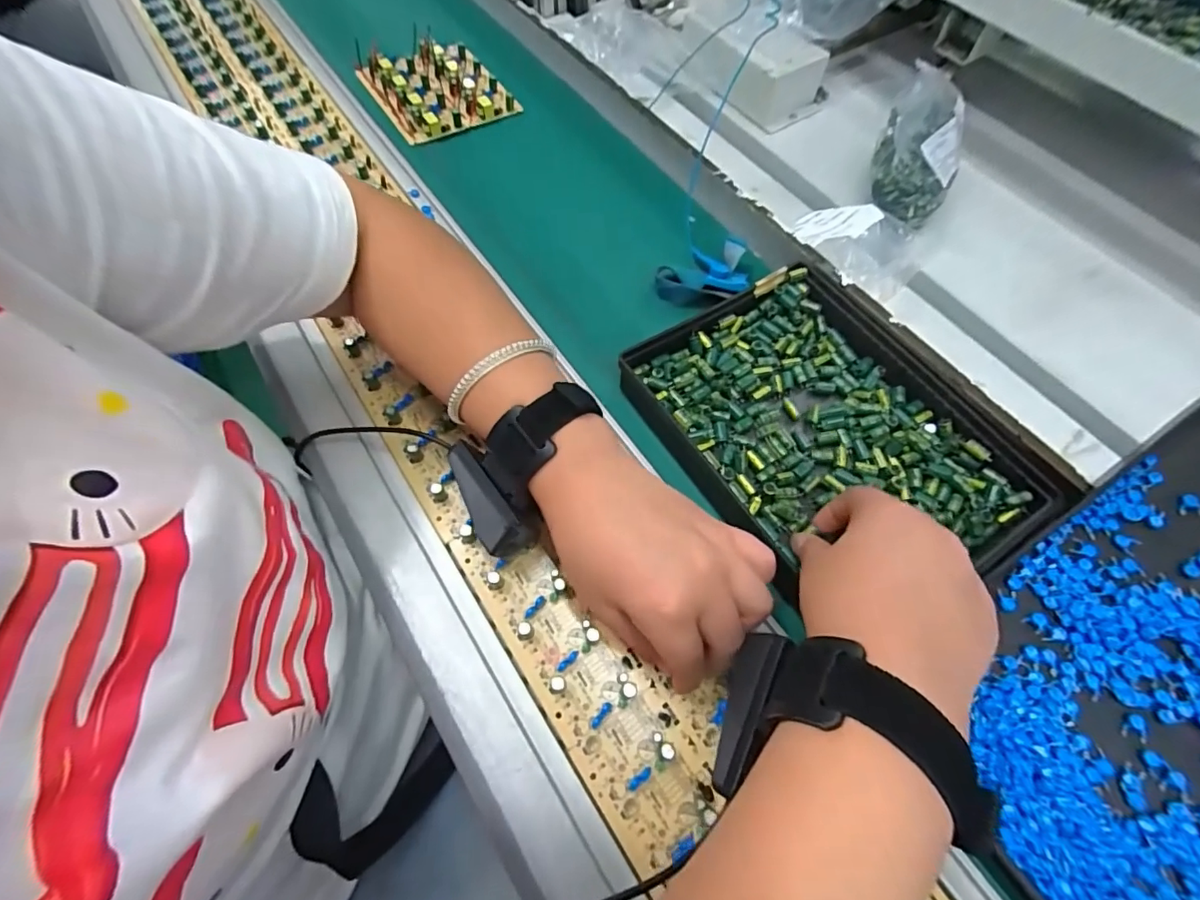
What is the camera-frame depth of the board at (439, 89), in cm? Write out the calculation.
Edges: (356, 70), (522, 110)
Actual size parallel to the image plane ≈ 17.1 cm
Size in pixels = √((522 − 356)² + (110 − 70)²) = 171 px
Focal length ≈ 510 px
Distance from the camera = focal length × actual size / size in pixels = 510 × 17.1 / 171 = 51.0 cm
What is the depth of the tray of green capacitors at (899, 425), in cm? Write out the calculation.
Edges: (754, 283), (985, 576)
Actual size parallel to the image plane ≈ 24.0 cm
Size in pixels = √((985 − 754)² + (576 − 283)²) = 373 px
Distance from the camera = focal length × actual size / size in pixels = 510 × 24.0 / 373 = 32.8 cm
